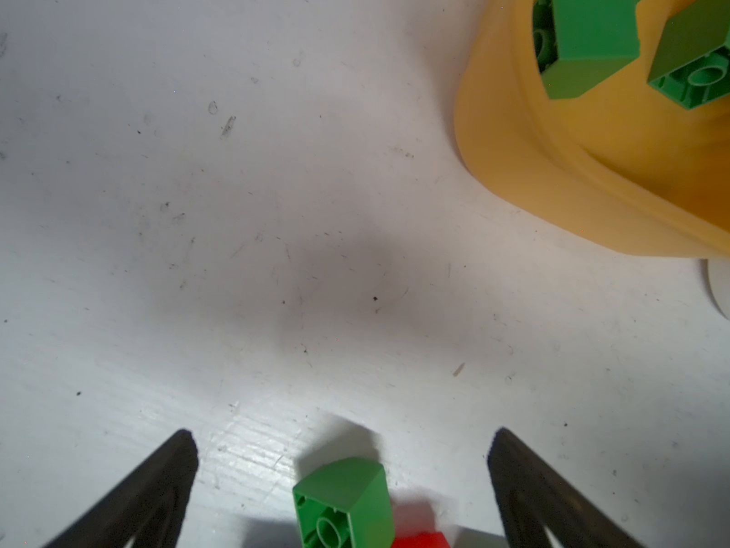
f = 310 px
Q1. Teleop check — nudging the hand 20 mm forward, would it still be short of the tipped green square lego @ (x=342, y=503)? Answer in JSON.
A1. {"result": false}

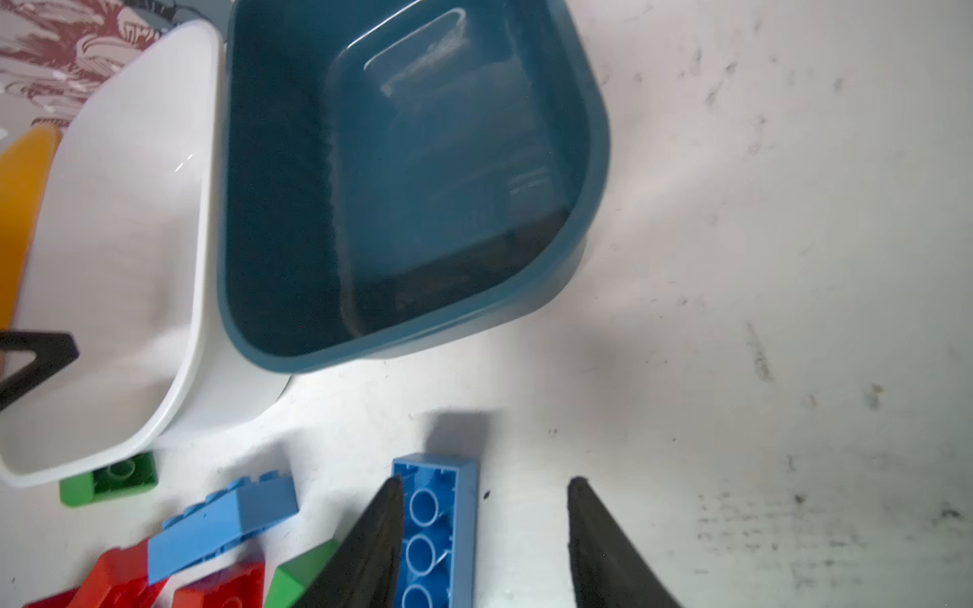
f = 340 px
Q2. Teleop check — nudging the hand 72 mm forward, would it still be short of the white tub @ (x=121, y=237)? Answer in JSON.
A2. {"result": true}

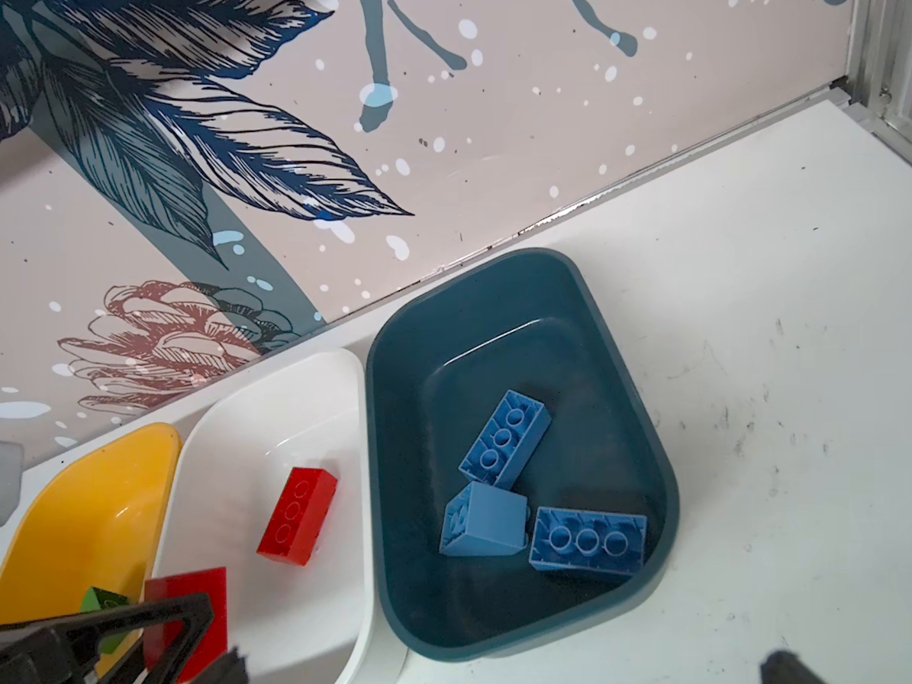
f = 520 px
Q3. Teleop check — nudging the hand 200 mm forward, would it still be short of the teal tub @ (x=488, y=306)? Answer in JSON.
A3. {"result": true}

